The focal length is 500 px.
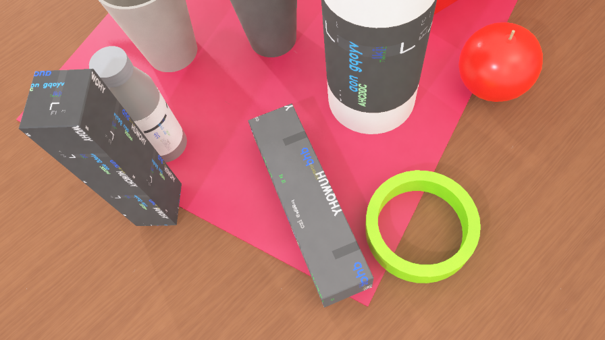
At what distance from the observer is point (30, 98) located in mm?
313

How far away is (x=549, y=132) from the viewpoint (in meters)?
0.480

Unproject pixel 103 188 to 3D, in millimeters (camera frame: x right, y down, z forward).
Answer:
(-155, 14, 390)

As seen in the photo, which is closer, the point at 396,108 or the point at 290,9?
the point at 396,108

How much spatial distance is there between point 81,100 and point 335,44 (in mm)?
192

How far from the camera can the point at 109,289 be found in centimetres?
45.2

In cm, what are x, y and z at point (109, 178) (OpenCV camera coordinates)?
(-14.3, 0.6, 37.2)

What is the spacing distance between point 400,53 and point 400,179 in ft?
0.381

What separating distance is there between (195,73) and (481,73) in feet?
0.963

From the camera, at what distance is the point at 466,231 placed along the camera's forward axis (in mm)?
424

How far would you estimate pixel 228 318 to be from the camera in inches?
17.02

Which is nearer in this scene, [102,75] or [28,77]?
[102,75]

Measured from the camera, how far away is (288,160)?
447mm

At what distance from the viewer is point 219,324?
43.1 cm

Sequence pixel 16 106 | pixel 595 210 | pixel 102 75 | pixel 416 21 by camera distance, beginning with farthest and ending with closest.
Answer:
pixel 16 106, pixel 595 210, pixel 102 75, pixel 416 21

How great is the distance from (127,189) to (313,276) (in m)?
0.162

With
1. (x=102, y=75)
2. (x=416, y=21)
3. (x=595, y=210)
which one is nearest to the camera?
(x=416, y=21)

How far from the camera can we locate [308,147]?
1.480ft

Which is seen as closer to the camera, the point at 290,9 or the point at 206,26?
the point at 290,9

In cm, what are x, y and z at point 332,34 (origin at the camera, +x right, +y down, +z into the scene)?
(2.3, -10.5, 38.8)

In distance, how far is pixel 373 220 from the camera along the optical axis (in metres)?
0.431

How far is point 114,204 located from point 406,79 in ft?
0.879

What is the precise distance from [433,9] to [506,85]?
126mm
